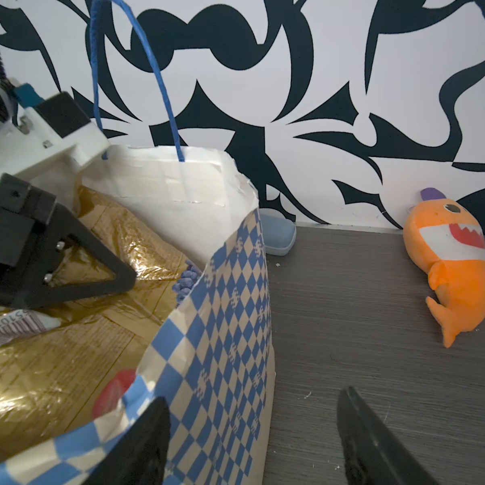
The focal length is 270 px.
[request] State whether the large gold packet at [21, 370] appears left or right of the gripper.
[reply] left
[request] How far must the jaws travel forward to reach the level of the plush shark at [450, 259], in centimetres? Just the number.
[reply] 28.3
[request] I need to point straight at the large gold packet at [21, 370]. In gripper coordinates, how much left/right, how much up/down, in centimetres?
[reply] left by 15.5, down by 6.0
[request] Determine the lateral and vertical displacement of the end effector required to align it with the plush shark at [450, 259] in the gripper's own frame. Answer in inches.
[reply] right by 10.9, down by 4.2
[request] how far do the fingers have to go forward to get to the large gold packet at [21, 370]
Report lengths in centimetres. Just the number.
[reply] 6.1
